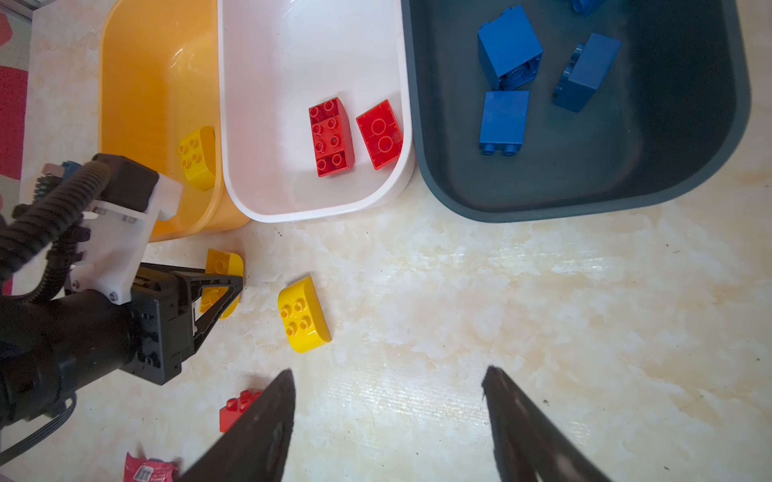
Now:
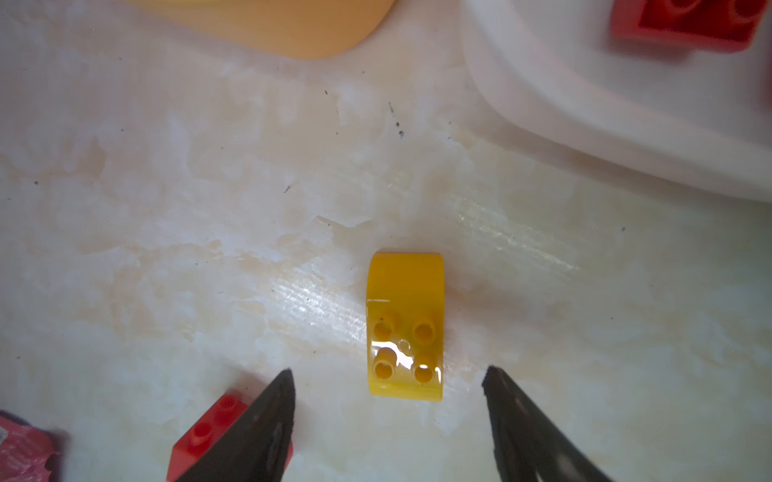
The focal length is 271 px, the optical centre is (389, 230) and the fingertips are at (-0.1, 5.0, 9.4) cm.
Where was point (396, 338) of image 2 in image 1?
[291, 315]
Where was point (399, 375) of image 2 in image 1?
[296, 332]
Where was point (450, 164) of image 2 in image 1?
[300, 238]
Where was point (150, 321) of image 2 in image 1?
[209, 367]
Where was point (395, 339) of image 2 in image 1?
[291, 316]
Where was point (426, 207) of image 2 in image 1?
[298, 259]
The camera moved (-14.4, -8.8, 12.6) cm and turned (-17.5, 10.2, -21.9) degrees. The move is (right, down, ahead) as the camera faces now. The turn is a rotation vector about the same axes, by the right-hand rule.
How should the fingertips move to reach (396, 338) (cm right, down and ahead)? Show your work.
In image 1: (291, 315)
Lens distortion: small
With the camera's turn undone = (291, 315) rotated by (17.5, -10.2, 21.9) degrees = (225, 181)
Shift in x = 225 - 396 = -171 px
Pixels from centre = 225 - 389 = -164 px
Depth = (focal length * move right - pixels from centre * move ahead) / shift = (271 * (-14.4) - (-164) * 12.6) / (-171) = (-3902.4 - (-2066.4)) / (-171) = -1836 / (-171) = 10.7 cm
Right of the camera ≈ 0.3 cm
Down from the camera ≈ 4.0 cm
Offset = (right, down, depth) - fingertips = (0.3, 4.0, 10.7) - (-0.1, 5.0, 9.4) = (0.4, -1.0, 1.3) cm
Between the fingers? no
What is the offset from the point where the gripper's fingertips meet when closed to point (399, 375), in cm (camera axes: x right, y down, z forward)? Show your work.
In image 1: (296, 332)
Lens distortion: small
With the camera's turn undone = (296, 332) rotated by (17.5, -10.2, 21.9) degrees = (227, 199)
Shift in y = 199 - 375 = -176 px
Pixels from centre = 199 - 230 = -31 px
Depth = (focal length * move down - pixels from centre * move ahead) / shift = (271 * (-8.8) - (-31) * 12.6) / (-176) = (-2384.8 - (-390.6)) / (-176) = -1994.2 / (-176) = 11.3 cm
Right of the camera ≈ 0.4 cm
Down from the camera ≈ 5.7 cm
Offset = (right, down, depth) - fingertips = (0.4, 5.7, 11.3) - (-0.1, 5.0, 9.4) = (0.5, 0.7, 1.9) cm
Between the fingers? maybe
